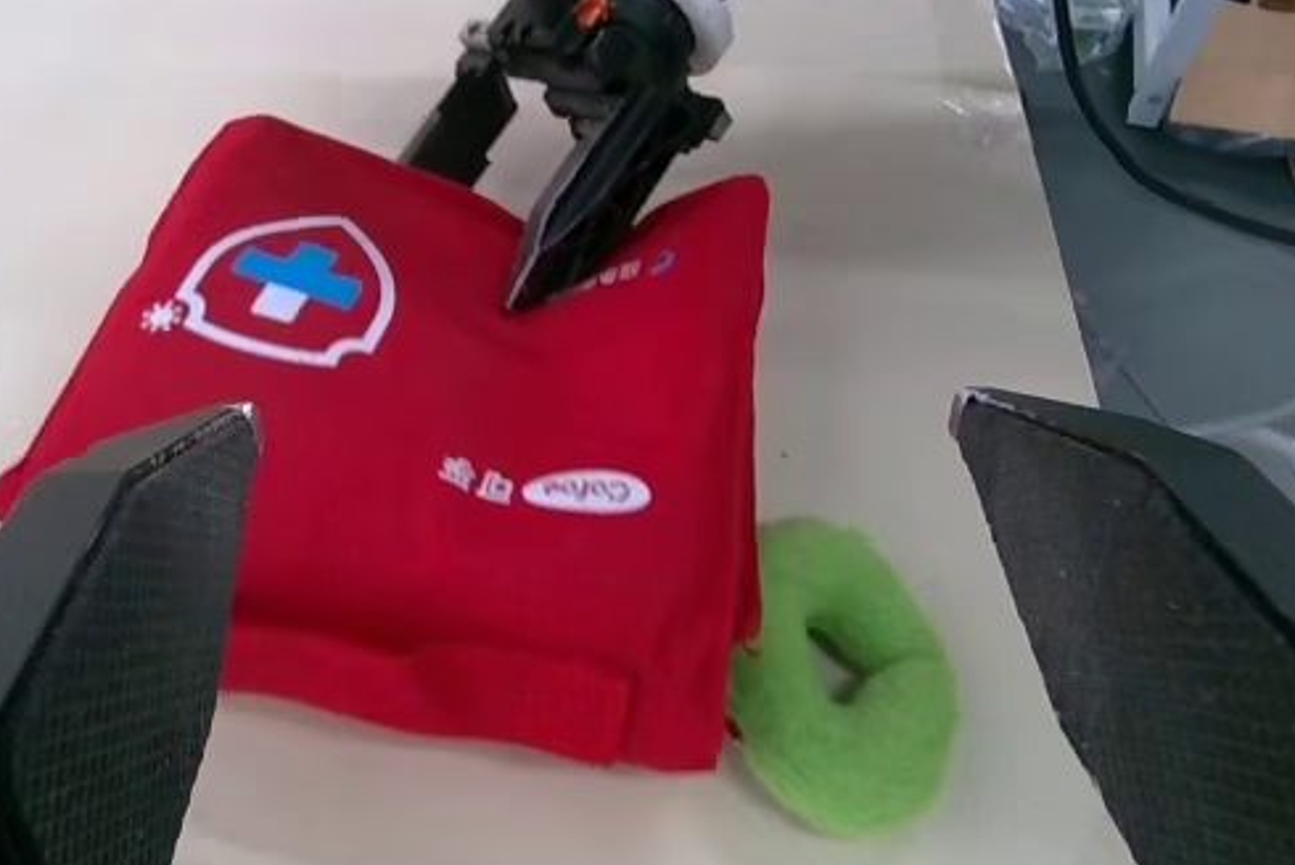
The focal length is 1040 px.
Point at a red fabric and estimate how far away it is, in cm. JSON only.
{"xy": [432, 588], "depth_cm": 21.8}
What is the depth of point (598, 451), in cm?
24.0
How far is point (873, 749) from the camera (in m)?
0.229
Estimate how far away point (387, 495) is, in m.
0.232
